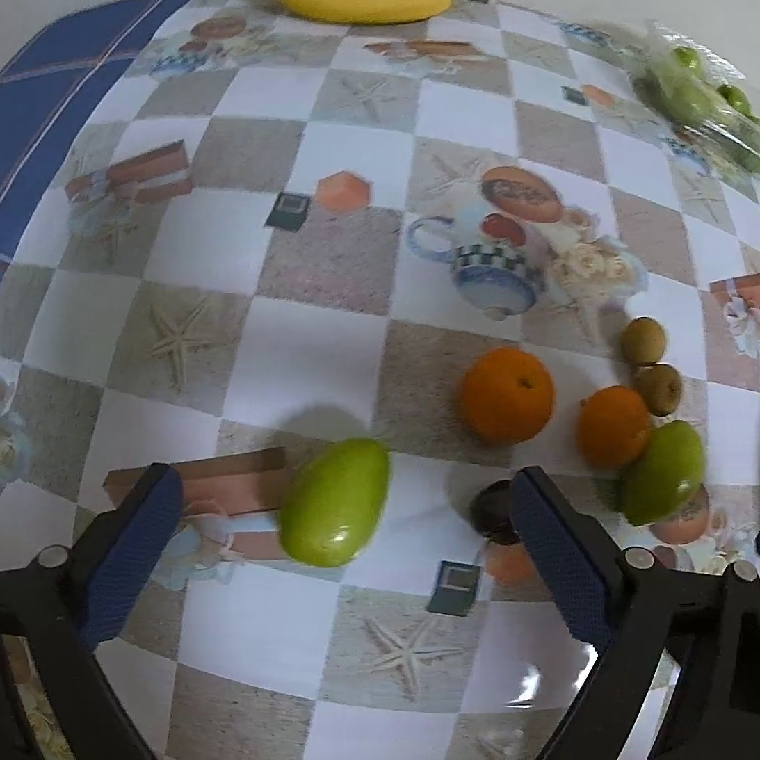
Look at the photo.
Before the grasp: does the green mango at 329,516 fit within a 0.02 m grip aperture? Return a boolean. False
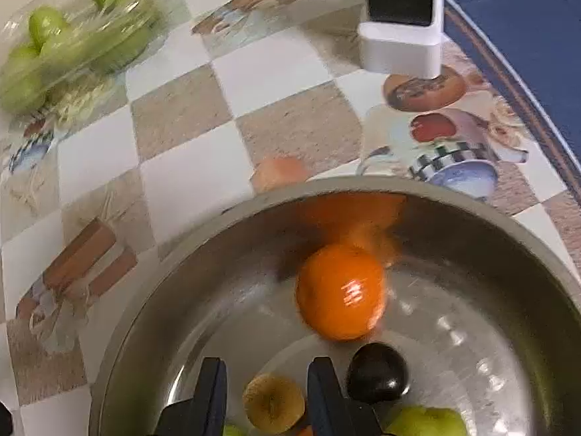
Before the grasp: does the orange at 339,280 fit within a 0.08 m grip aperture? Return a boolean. True
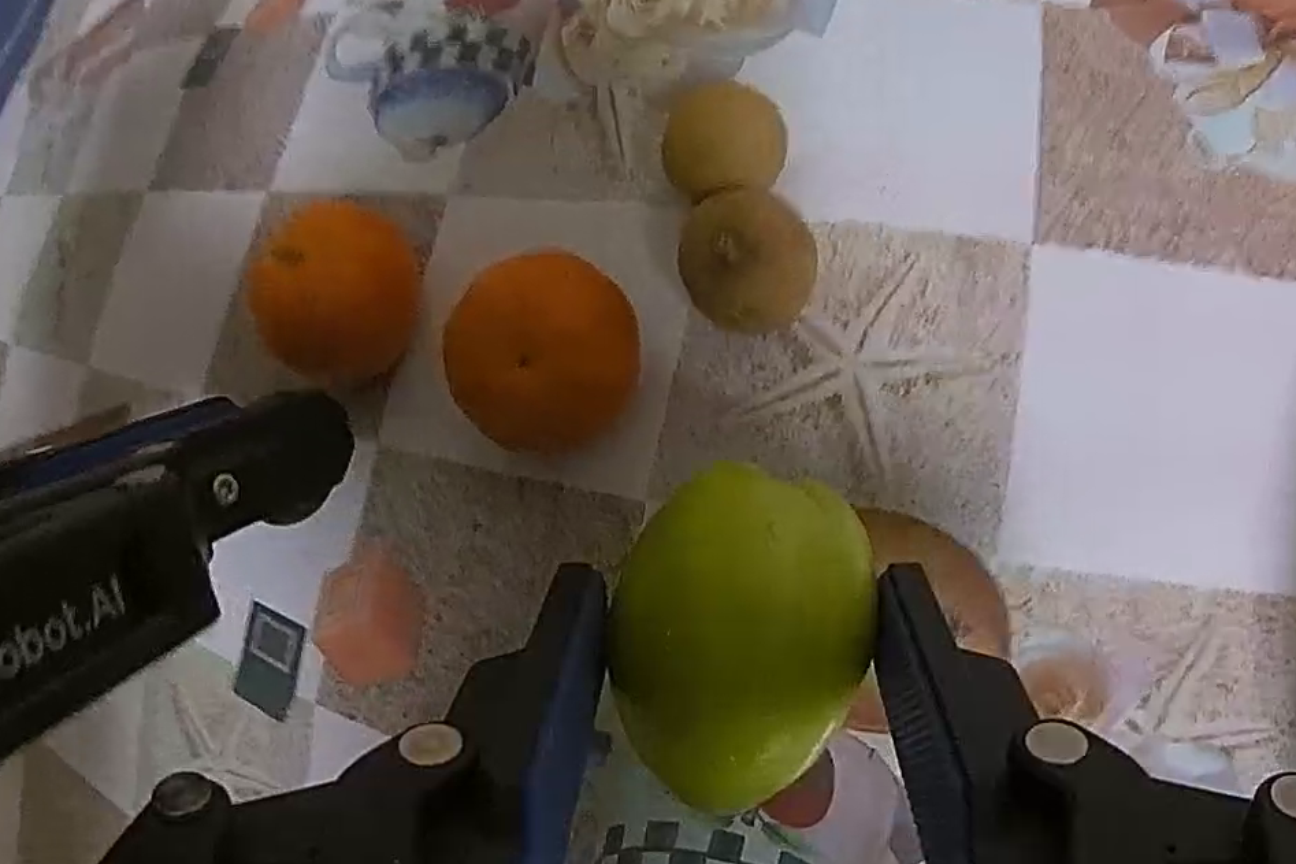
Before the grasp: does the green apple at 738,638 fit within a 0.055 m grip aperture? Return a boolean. True
